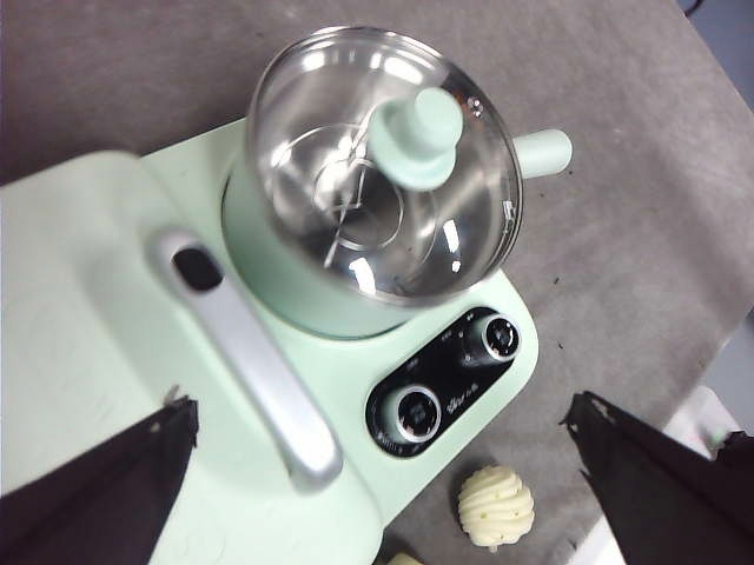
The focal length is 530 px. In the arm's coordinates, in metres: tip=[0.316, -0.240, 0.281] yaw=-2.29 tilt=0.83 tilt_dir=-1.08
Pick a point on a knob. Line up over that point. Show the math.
Knob: at (412, 411)
Where the gripper would land: (265, 466)
Gap right in the image ≈ 0.086 m
Gap up in the image ≈ 0.034 m
Image right, in the arm's axes = (cos(yaw), sin(yaw)) = (cos(-2.29), sin(-2.29)) = (-0.659, -0.752)
Image up, in the arm's axes = (-sin(yaw), cos(yaw)) = (0.752, -0.659)
Move = gap right × image right + gap up × image up = 0.086 × (-0.659, -0.752) + 0.034 × (0.752, -0.659) = (-0.031, -0.087) m
Target = tip + move = (0.316, -0.240) + (-0.031, -0.087) = (0.285, -0.327) m
Length of the move = √((-0.031)² + (-0.087)²) = 0.092 m
Lined up already (within 0.02 m)? 0.092 ≥ 0.02, so no
